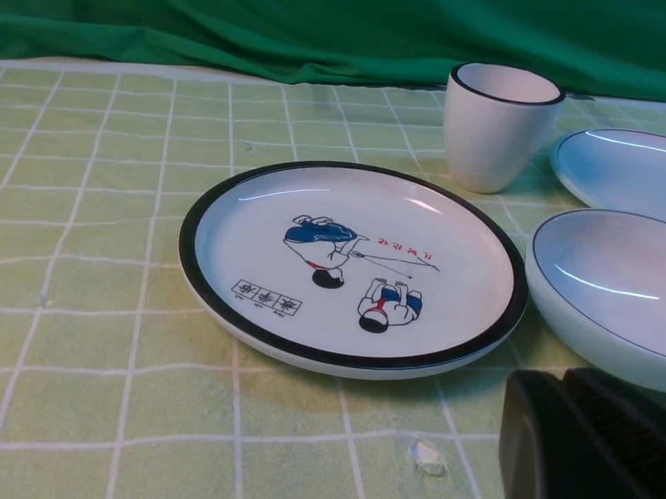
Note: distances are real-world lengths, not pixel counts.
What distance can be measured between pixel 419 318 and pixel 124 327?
147 mm

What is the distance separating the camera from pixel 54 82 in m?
0.521

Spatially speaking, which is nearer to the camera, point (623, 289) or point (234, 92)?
point (623, 289)

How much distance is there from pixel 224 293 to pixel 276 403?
0.070m

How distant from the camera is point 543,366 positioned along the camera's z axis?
1.039 ft

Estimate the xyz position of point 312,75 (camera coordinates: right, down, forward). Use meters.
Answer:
(-0.019, -0.162, 0.584)

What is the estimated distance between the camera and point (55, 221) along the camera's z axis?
14.27 inches

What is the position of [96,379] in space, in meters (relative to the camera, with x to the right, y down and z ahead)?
(-0.103, 0.057, 0.272)

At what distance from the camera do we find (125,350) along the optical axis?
0.288 meters

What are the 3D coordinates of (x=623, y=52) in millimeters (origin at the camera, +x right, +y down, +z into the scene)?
(286, -195, 632)

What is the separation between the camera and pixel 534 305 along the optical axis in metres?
0.356

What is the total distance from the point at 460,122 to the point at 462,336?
0.173m

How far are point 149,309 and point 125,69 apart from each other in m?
0.328

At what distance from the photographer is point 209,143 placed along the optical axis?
46.7 cm

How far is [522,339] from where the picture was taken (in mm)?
331

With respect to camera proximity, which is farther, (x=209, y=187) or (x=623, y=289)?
(x=209, y=187)

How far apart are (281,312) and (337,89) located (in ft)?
1.065

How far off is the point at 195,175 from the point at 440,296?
19.0 cm

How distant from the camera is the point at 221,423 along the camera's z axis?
0.859 ft

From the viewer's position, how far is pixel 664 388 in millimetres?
290

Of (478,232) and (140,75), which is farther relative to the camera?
(140,75)

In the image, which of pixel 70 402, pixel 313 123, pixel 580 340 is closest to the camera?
pixel 70 402

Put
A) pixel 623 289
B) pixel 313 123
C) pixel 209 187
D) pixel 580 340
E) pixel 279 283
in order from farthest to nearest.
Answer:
1. pixel 313 123
2. pixel 209 187
3. pixel 623 289
4. pixel 279 283
5. pixel 580 340
